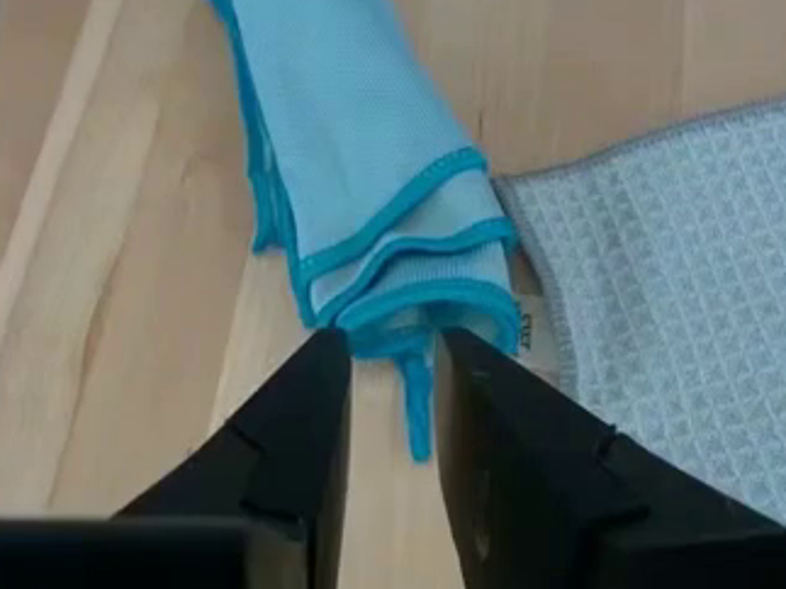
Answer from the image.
Query: If a printed copy of the photo were rotated by 180 degrees once, where would the small white tag at 536,339 be, right or left?
Result: left
Query: If x were measured leftward from the right edge, which of the small white tag at 536,339 and the image centre would have the higher x, the centre or the object?
Result: the centre
